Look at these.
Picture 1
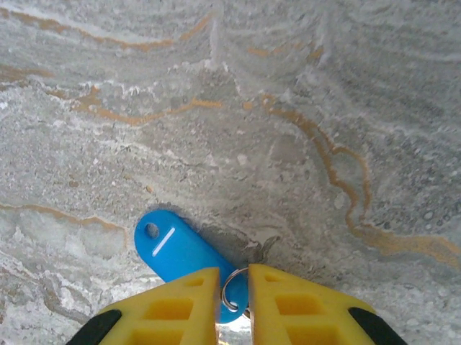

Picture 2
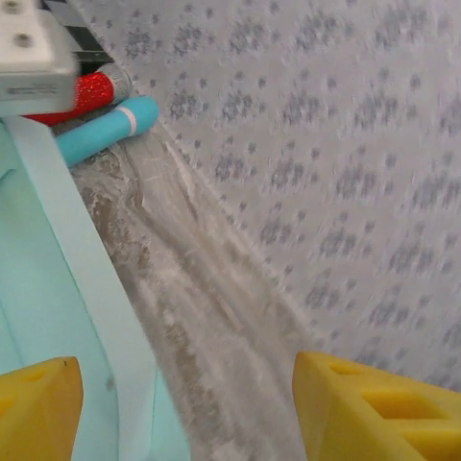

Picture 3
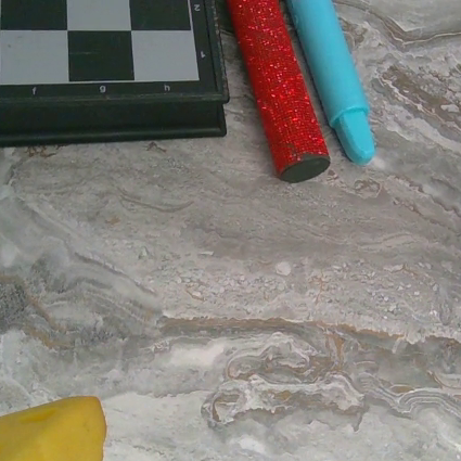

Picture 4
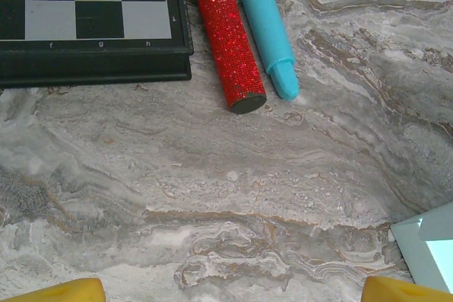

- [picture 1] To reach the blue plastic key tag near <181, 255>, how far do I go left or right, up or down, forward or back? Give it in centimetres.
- 1.9 centimeters to the left, 0.3 centimeters up and 0.8 centimeters forward in the hand's frame.
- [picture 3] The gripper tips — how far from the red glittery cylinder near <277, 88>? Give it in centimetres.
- It's 25.7 centimeters.
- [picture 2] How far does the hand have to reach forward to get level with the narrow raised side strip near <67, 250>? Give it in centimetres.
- Around 8.6 centimeters to go.
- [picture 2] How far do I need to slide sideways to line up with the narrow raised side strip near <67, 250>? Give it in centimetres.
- 5.5 centimeters to the left, more or less.
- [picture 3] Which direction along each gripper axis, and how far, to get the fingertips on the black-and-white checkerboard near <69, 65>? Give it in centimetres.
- Looks like 13.7 centimeters to the left, 6.8 centimeters up and 22.5 centimeters forward.
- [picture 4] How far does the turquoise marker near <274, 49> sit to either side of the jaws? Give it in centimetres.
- 4.2 centimeters to the right, roughly.
